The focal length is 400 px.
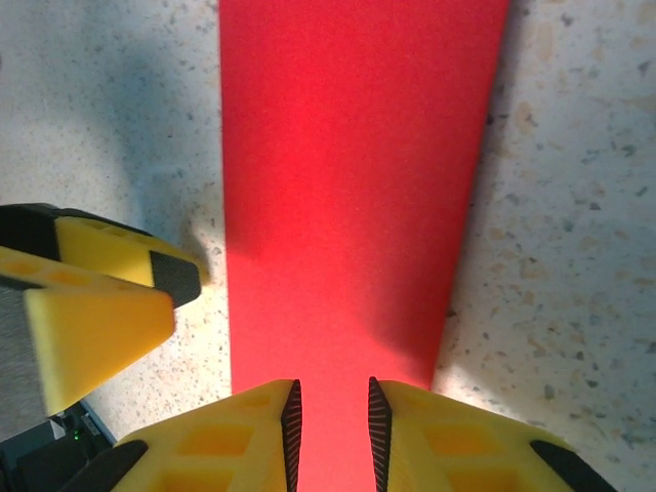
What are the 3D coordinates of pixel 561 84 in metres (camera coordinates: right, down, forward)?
(0.041, -0.029, 0.070)

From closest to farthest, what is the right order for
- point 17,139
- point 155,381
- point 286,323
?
point 286,323
point 155,381
point 17,139

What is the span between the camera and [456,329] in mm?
97

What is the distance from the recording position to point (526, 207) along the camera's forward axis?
0.260ft

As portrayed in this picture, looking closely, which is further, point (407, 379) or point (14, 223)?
point (14, 223)

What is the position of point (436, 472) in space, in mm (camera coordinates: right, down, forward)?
(15, 30, 55)

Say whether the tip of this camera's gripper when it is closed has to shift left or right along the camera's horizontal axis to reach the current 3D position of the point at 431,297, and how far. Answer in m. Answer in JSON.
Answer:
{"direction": "right", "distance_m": 0.024}

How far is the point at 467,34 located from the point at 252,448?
8.5cm

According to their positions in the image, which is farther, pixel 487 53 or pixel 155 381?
pixel 155 381

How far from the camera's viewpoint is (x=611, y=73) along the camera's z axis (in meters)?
0.065

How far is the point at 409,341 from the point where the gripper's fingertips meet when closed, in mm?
26

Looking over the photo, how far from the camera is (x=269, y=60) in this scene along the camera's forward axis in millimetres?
119

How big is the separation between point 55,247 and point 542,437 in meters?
0.179

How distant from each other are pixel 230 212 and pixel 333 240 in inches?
2.09

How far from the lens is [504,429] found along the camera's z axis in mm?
65

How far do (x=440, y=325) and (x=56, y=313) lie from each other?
97 mm

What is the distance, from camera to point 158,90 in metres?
0.169

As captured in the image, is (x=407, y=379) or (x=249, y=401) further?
(x=407, y=379)

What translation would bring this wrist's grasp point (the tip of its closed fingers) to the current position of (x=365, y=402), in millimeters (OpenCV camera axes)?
(10, 13, 32)

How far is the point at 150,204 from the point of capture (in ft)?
0.659

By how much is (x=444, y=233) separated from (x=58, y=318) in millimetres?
99

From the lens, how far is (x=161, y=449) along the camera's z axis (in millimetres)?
60

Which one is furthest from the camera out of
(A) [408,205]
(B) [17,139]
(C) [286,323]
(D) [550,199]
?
(B) [17,139]

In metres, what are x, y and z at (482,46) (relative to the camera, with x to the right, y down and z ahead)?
(0.030, -0.040, 0.078)

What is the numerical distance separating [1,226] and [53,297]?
0.086 metres

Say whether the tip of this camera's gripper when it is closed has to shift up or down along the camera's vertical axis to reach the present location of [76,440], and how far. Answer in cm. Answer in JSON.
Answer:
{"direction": "down", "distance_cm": 16.5}

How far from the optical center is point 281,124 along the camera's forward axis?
12.2 cm
